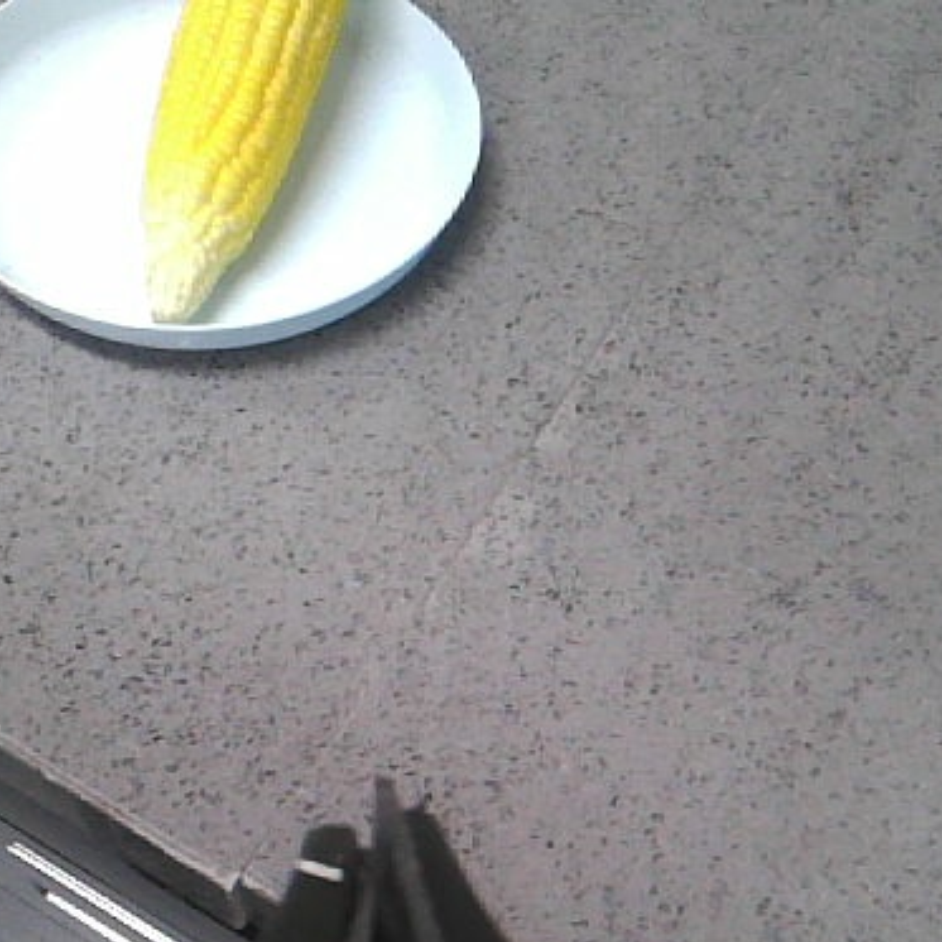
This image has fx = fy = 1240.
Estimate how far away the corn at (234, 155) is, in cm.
37.4
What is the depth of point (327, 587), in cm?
34.3
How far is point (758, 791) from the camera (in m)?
0.314
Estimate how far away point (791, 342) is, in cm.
39.0
